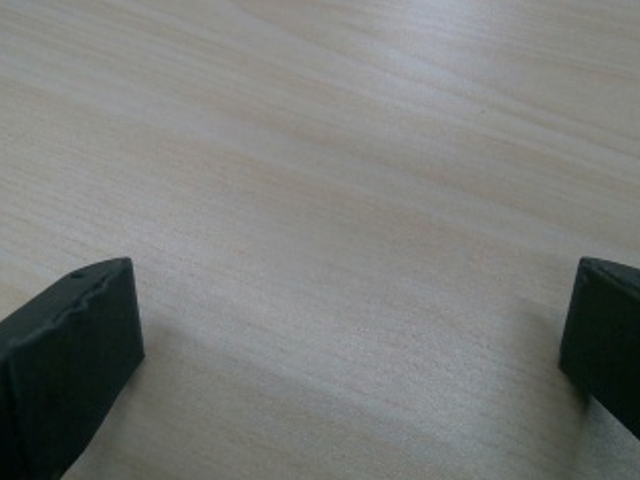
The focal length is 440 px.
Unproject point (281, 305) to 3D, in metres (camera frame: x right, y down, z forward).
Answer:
(-0.009, 0.016, 0.106)

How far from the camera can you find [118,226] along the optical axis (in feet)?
0.38

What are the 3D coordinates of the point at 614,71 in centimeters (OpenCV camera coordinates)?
(9.7, -5.5, 14.6)

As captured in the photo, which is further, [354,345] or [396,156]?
[396,156]

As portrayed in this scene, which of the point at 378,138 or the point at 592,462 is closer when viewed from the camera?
the point at 592,462

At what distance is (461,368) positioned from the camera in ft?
0.33

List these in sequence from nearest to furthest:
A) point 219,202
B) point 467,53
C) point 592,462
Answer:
1. point 592,462
2. point 219,202
3. point 467,53

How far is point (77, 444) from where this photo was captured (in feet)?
0.22

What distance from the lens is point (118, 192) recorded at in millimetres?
119

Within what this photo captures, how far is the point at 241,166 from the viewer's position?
0.12 metres

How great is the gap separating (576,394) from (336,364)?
0.05 meters

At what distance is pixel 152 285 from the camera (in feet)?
0.35

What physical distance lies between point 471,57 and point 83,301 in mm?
138

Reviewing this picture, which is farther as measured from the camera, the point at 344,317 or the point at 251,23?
the point at 251,23

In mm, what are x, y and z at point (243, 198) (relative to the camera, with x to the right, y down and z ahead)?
(-21, -11, 119)

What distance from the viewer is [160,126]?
13.0cm

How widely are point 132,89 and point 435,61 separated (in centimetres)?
9.8

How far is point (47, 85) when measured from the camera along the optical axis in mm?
136

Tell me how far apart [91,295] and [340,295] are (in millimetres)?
58

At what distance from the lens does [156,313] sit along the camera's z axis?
0.10 m

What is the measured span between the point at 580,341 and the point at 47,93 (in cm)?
15.7

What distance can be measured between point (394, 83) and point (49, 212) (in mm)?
108

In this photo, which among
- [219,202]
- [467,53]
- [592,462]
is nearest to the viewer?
[592,462]
